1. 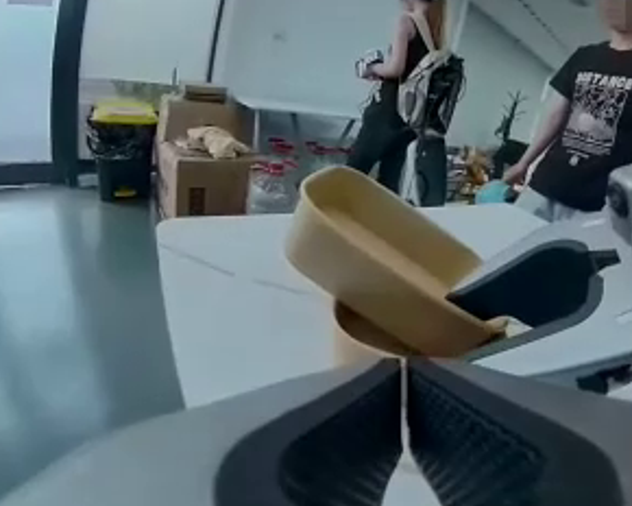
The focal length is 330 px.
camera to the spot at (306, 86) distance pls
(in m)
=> 2.30 m.
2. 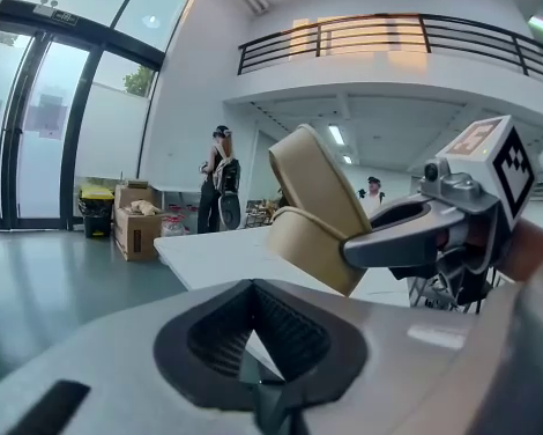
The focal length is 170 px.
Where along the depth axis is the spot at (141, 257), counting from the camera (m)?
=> 1.51 m.
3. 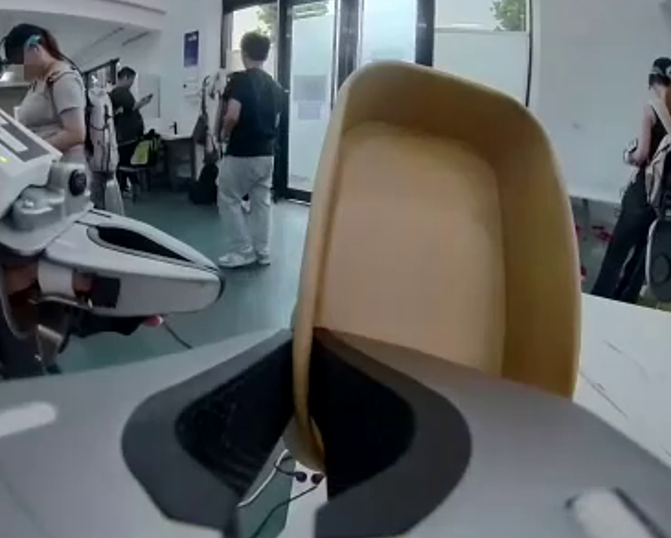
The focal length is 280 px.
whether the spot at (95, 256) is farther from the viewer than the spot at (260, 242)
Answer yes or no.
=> No.
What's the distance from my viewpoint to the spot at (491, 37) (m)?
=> 1.75 m.
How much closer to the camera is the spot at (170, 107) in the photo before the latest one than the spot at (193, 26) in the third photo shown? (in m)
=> 0.41 m.
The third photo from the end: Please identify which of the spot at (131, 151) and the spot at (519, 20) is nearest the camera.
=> The spot at (131, 151).
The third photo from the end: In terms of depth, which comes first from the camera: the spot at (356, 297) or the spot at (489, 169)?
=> The spot at (356, 297).
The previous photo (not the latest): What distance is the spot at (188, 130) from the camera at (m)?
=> 2.26 m.
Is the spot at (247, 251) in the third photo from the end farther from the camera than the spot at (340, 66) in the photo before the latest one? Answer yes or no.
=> No.
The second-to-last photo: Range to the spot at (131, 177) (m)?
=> 1.94 m.
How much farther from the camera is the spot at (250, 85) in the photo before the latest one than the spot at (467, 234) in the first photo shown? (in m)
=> 1.89 m.
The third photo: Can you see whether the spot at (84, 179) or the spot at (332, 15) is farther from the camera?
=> The spot at (332, 15).
